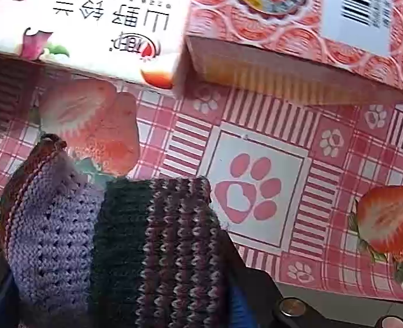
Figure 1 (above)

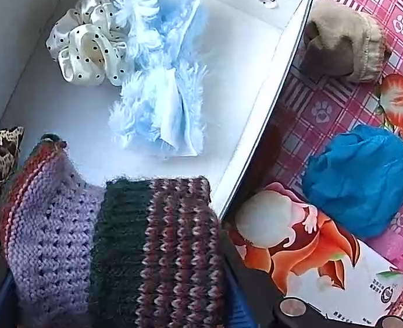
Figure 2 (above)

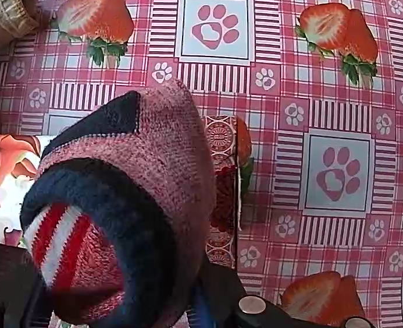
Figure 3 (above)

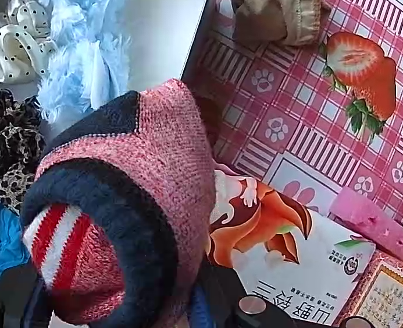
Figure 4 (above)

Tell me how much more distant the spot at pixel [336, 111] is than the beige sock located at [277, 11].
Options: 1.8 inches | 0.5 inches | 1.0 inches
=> 1.8 inches
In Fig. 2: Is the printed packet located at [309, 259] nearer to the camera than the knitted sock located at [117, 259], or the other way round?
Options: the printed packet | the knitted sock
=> the knitted sock
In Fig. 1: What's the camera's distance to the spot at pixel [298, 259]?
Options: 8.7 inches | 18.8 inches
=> 8.7 inches
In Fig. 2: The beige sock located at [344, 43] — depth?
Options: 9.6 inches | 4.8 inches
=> 9.6 inches
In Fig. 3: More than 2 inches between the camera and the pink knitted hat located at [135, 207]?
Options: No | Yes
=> Yes
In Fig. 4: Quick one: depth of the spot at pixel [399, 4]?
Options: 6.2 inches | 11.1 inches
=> 11.1 inches
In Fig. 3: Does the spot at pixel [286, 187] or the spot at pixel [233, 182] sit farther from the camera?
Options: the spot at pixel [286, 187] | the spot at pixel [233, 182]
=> the spot at pixel [286, 187]
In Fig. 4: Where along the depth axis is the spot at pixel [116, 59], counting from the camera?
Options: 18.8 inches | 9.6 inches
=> 9.6 inches
